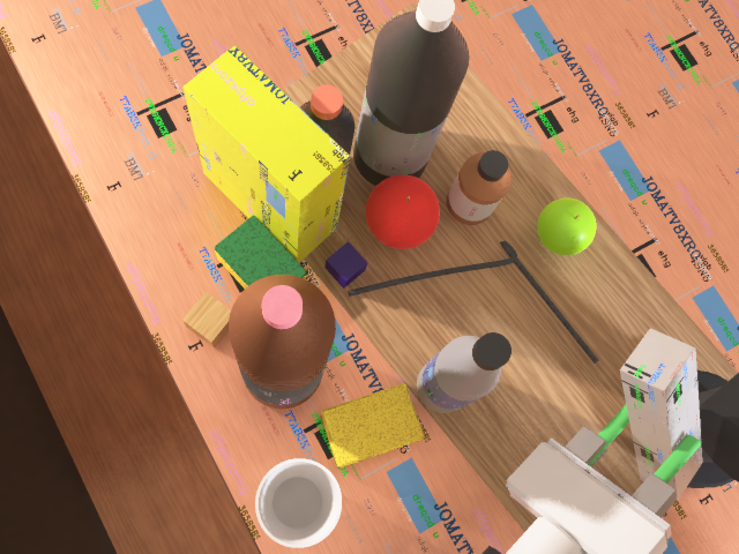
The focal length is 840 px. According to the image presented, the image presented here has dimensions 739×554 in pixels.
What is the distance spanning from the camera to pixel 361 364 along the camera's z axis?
3.037 feet

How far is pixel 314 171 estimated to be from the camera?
0.751 m

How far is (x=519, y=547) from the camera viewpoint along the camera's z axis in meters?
0.676

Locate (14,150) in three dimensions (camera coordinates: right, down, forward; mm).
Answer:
(-711, -253, 1687)

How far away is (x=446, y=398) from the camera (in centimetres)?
82.7

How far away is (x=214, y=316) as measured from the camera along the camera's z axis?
0.884 metres

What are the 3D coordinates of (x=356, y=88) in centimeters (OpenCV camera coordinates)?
(-1.6, -22.6, 100.9)

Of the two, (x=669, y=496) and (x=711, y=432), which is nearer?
(x=669, y=496)

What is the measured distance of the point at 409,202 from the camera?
89.8 cm

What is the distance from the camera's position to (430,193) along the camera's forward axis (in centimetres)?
91.4

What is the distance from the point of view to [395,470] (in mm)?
900

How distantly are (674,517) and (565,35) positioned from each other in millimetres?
589

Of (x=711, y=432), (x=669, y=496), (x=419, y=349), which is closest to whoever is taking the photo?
(x=669, y=496)

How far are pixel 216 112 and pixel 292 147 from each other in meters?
0.075

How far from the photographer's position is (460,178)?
0.908 m

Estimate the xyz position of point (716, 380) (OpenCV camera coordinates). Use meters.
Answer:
(0.380, 0.113, 0.924)

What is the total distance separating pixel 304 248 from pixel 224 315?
0.111 meters

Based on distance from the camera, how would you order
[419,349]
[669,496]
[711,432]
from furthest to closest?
1. [419,349]
2. [711,432]
3. [669,496]

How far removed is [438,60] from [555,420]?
426 millimetres

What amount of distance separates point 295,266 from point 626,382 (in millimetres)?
383

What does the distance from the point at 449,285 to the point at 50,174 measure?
1.049 metres

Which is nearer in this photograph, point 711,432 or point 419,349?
point 711,432
